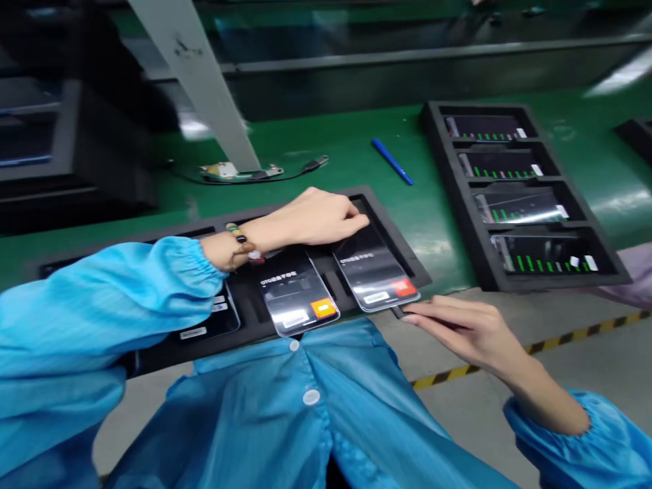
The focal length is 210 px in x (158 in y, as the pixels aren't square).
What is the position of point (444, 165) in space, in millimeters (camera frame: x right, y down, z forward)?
(214, -191, 384)

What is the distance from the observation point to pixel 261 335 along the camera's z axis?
0.26 m

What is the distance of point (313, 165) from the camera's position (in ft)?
1.22

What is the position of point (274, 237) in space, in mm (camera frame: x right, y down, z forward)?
(-50, -10, 203)

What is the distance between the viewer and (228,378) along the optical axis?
0.30 m

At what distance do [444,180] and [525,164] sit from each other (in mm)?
169

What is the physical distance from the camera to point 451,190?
0.37 m

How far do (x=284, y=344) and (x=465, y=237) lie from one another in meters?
0.38

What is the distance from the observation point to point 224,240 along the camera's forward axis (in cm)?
19.0

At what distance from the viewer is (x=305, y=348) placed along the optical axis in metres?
0.34

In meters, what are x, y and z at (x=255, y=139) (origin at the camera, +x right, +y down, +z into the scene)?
(-0.136, -0.268, 0.403)

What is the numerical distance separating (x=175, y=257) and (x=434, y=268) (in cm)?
33.7

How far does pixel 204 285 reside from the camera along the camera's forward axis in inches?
7.13

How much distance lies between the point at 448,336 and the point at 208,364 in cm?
42.5

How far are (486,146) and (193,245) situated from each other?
55.2 cm

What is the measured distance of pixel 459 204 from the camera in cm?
35.6

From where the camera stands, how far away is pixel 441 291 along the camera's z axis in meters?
0.32

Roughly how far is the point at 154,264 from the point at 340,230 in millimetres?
165
